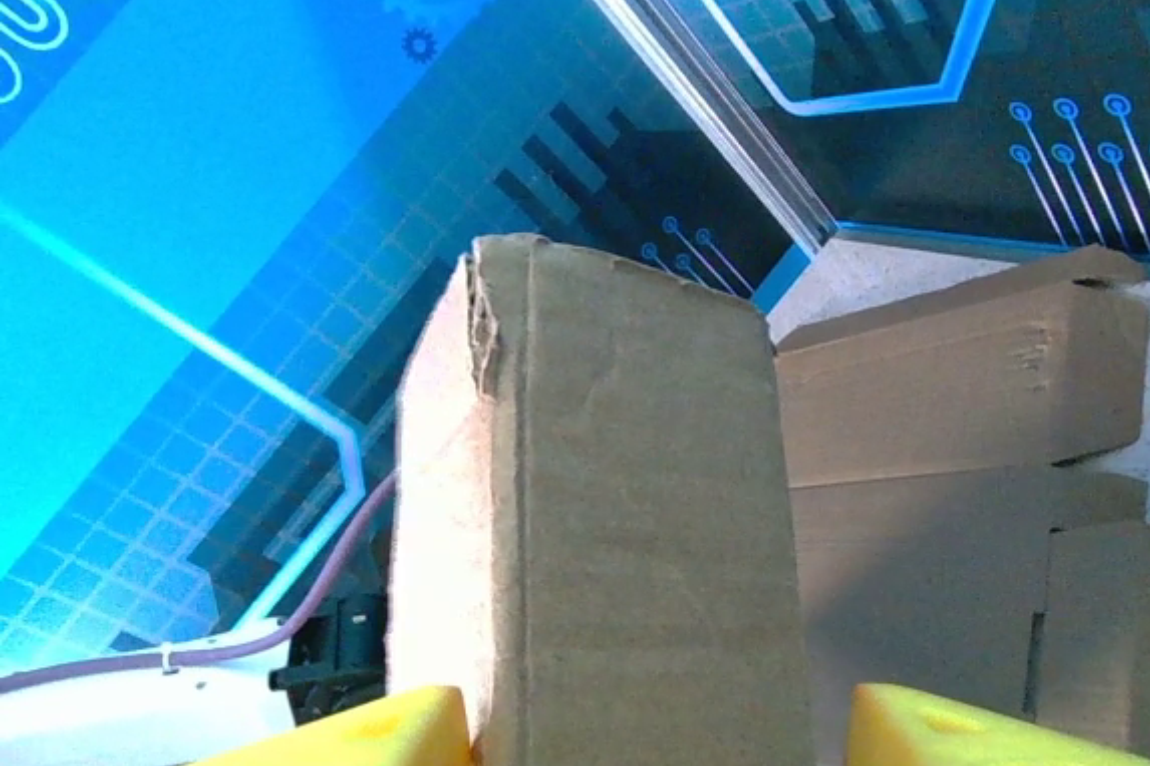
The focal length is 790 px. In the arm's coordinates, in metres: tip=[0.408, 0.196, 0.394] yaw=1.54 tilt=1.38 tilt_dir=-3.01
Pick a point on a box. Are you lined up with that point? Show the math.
Box: at (595, 580)
Where the gripper would land if it went straight down: (660, 727)
Gap right in the picture ≈ 0.000 m
Gap up in the picture ≈ 0.015 m
Picture right, in the arm's axes = (cos(yaw), sin(yaw)) = (cos(1.54), sin(1.54)) = (0.031, 1.000)
Picture up, in the arm's axes = (-sin(yaw), cos(yaw)) = (-1.000, 0.031)
Move = gap right × picture right + gap up × picture up = 0.000 × (0.031, 1.000) + 0.015 × (-1.000, 0.031) = (-0.015, 0.000) m
Goal = tip + move = (0.408, 0.196) + (-0.015, 0.000) = (0.393, 0.196) m
Distance to move = √((-0.015)² + 0.000²) = 0.015 m
Lined up (within 0.02 m)? 0.015 < 0.02, so yes
